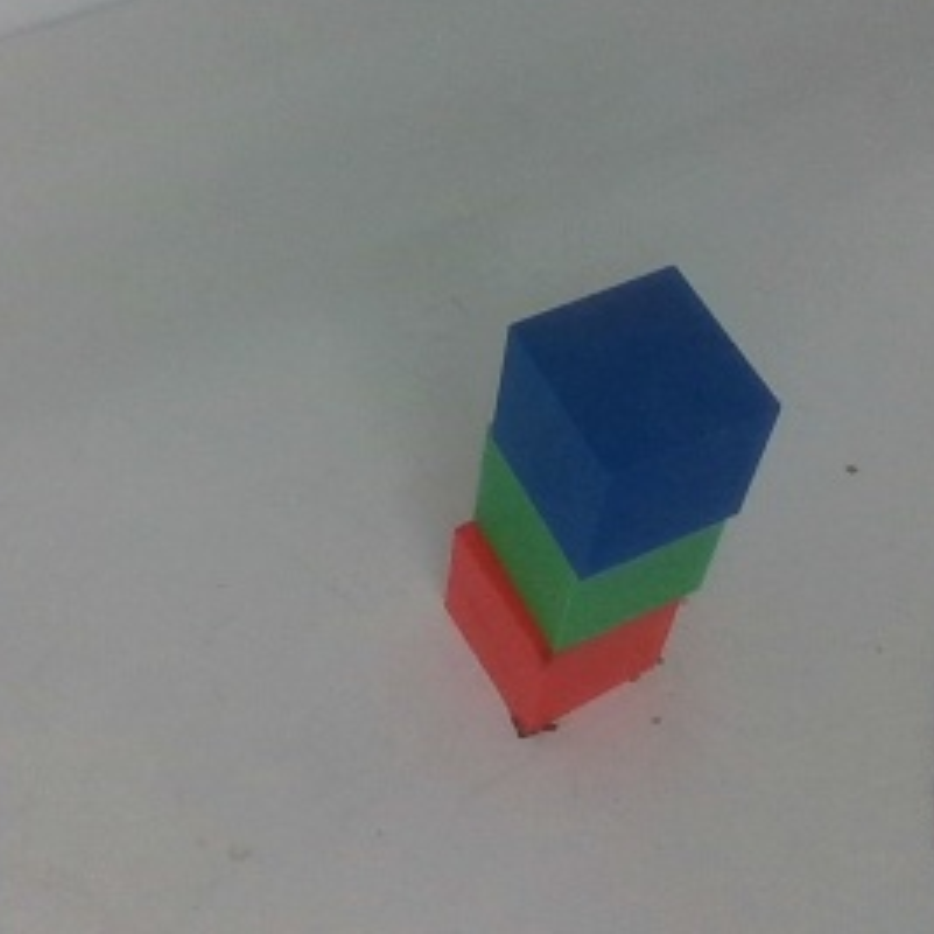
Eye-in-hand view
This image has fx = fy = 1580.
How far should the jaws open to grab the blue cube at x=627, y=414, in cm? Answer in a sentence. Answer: It's about 6.7 centimeters across.
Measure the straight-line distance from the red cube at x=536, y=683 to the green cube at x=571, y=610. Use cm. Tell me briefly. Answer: approx 4.7 centimeters
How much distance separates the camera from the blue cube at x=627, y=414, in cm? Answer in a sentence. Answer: I'd estimate 38.6 centimeters.
